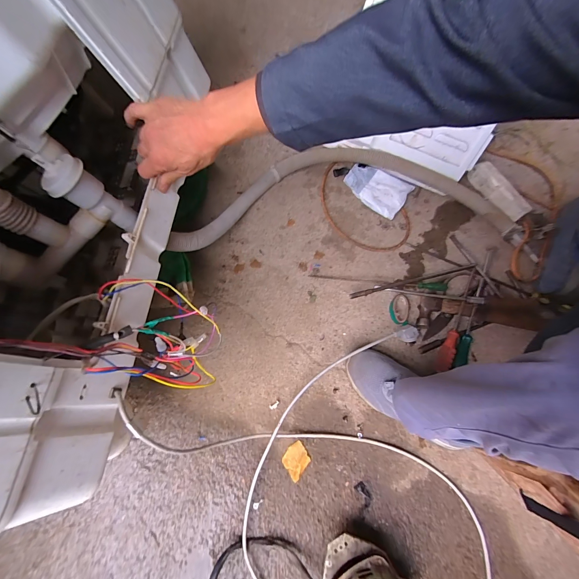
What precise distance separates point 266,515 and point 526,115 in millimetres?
669

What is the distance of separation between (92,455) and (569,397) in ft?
1.567

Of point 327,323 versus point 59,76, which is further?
point 327,323

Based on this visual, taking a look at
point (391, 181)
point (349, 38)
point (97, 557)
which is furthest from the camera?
point (391, 181)

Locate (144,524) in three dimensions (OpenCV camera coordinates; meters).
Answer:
(-0.266, 0.431, 0.523)

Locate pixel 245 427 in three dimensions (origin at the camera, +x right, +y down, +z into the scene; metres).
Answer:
(-0.089, 0.279, 0.582)

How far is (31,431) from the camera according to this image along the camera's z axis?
0.915 feet

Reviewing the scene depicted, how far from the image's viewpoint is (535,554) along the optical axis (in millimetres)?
516

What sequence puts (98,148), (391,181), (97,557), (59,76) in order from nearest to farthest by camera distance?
(59,76), (97,557), (98,148), (391,181)

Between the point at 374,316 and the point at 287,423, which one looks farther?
the point at 374,316

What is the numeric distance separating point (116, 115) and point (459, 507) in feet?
3.572

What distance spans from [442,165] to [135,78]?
2.104 ft

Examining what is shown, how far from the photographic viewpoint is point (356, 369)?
1.875 ft

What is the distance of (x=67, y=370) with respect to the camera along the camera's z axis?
1.034 ft

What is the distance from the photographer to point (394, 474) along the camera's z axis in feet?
1.824

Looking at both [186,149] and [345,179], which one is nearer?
[186,149]

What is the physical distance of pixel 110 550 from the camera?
503 mm

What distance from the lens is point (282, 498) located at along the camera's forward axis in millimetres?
542

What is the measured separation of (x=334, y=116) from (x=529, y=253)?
63.4 centimetres

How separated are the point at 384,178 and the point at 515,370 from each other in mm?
589

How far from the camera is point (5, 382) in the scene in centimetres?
26.1

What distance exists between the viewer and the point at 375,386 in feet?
1.815

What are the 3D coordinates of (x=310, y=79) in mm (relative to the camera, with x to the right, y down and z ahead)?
(20, -202, 289)
